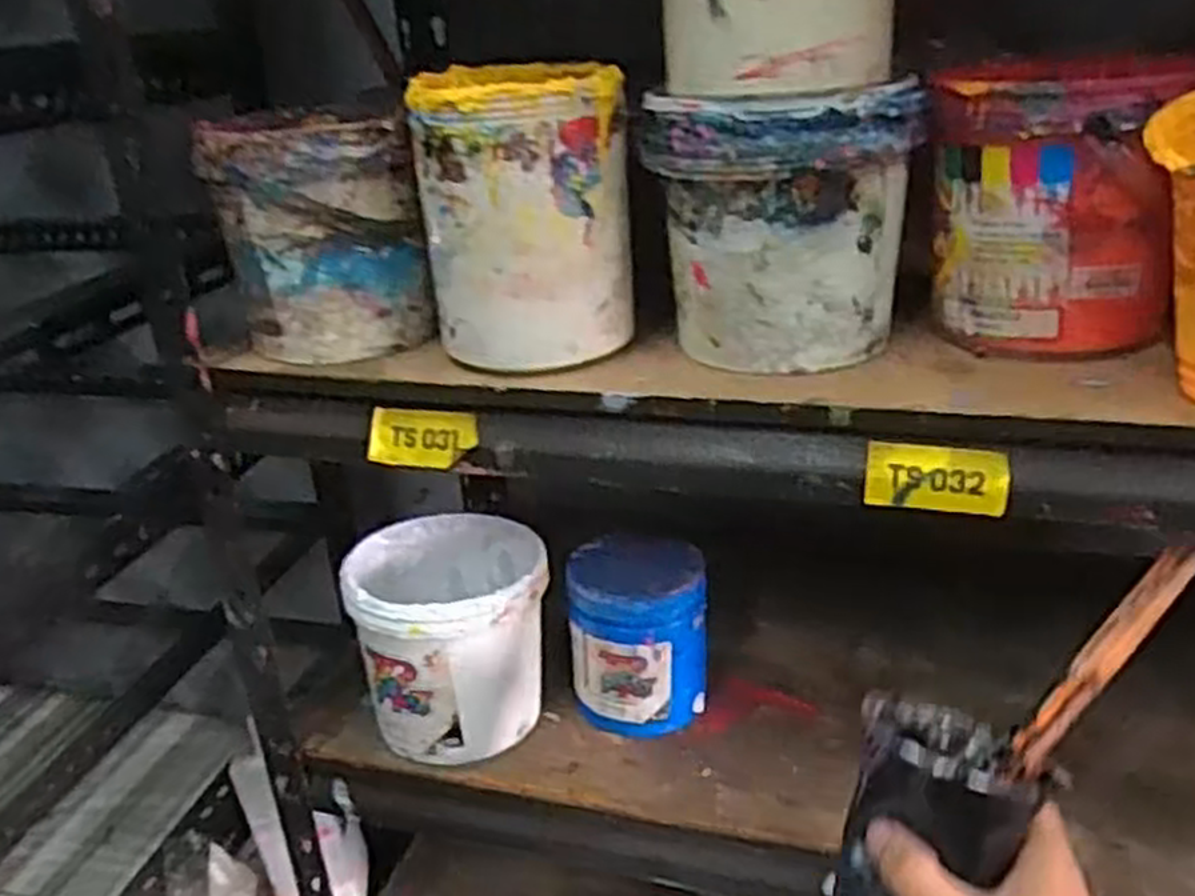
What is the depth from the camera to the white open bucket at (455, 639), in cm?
66.1
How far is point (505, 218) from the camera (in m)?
0.461
